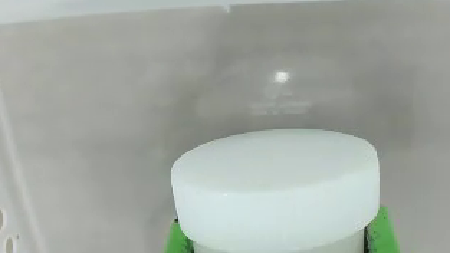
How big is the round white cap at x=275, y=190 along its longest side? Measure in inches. 2 in.
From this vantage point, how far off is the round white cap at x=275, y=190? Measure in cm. 12 cm.
